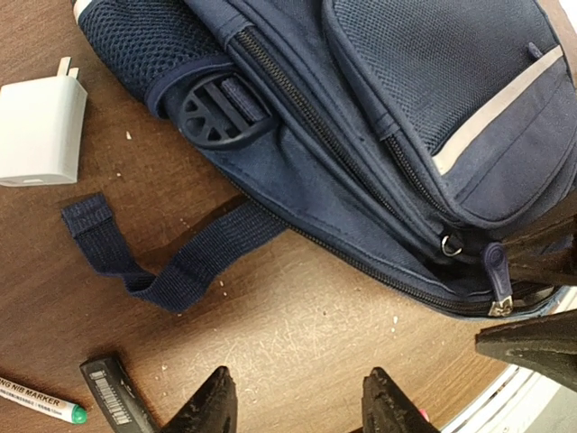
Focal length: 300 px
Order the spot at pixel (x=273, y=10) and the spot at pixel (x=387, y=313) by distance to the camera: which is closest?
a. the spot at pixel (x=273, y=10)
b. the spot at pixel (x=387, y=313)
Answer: a
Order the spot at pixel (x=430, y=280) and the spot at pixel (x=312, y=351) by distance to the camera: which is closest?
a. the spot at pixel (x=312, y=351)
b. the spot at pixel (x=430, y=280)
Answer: b
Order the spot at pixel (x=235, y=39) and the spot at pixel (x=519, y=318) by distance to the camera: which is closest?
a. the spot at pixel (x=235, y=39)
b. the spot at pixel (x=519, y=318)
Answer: a
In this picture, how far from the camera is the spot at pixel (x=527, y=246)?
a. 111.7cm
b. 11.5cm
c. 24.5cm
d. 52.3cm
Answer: b
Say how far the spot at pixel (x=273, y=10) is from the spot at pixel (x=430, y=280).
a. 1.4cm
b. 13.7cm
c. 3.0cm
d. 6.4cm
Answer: b
